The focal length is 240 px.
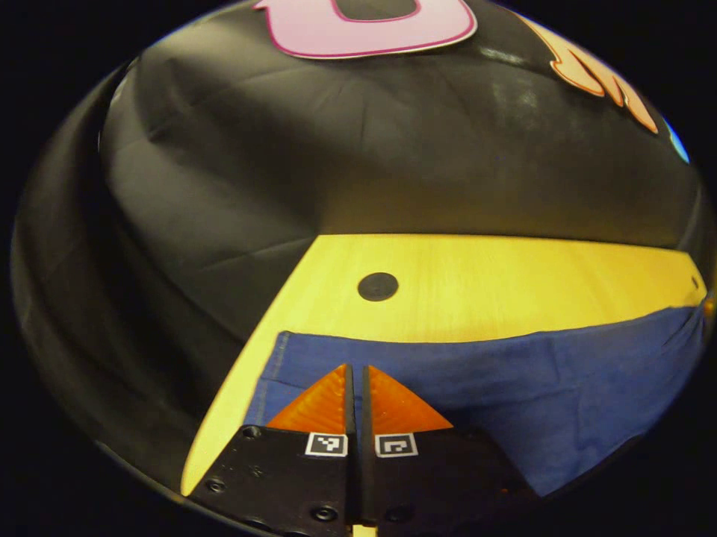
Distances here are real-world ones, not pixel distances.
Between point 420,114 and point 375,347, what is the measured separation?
339 millimetres

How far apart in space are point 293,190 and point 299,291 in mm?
196

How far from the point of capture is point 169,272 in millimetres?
467

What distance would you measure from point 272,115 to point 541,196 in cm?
44.2

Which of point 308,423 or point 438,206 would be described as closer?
point 308,423

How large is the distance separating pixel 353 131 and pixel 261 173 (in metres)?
0.180

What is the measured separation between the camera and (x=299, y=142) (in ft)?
1.021

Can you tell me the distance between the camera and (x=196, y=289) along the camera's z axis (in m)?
0.512

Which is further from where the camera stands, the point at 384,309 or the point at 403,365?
the point at 384,309

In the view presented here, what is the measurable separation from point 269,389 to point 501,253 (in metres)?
0.414

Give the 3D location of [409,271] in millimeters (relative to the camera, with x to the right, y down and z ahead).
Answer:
(79, 4, 364)

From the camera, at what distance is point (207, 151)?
0.323 meters

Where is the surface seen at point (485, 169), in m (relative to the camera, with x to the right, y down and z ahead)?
(0.183, -0.164, 0.284)

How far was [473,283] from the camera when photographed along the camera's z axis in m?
0.322

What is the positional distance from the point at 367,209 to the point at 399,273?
132 millimetres

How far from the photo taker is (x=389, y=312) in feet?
0.997

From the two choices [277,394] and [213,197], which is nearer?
[277,394]

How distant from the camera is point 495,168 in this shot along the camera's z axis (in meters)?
0.277

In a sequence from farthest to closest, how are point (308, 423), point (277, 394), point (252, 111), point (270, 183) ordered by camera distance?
1. point (270, 183)
2. point (252, 111)
3. point (277, 394)
4. point (308, 423)

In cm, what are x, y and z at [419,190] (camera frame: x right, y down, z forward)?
(9.3, -13.6, 34.1)

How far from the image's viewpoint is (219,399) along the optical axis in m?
0.215

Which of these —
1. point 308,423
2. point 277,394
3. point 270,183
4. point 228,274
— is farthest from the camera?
point 228,274

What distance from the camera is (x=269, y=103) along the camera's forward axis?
0.259 m
